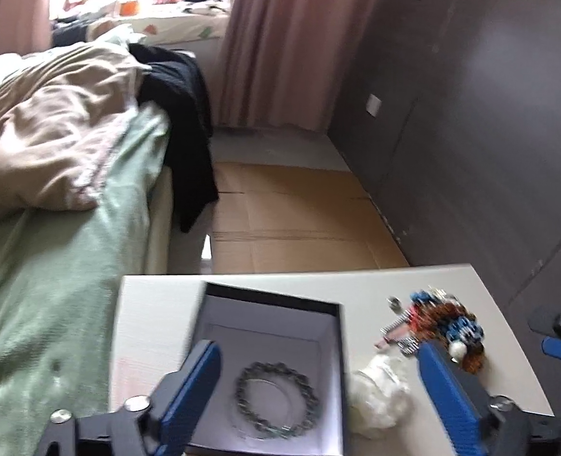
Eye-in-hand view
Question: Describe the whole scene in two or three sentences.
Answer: A white tabletop holds a box with round jewelry-like pieces in it, a crumpled white wad and a pile of colorful hair ties or trinkets, with blue gripper fingers at the bottom edge. To the left is a bed with a green cover and a rumpled beige blanket. Behind the table, a flattened piece of cardboard lies on the floor near a dark wall and a pink curtain.

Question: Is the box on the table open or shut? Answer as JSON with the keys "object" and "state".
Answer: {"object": "box", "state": "open"}

Question: What depth would a depth sensor at the camera report for the surface at x=358, y=311? Tell me briefly.
Answer: 0.28 m.

Question: Any idea how far the surface at x=265, y=21 is from the crumpled white tissue-like wad @ x=381, y=402? Tell me briefly.
Answer: 1.51 m

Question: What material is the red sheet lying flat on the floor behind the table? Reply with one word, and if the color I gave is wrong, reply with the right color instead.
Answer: Brown

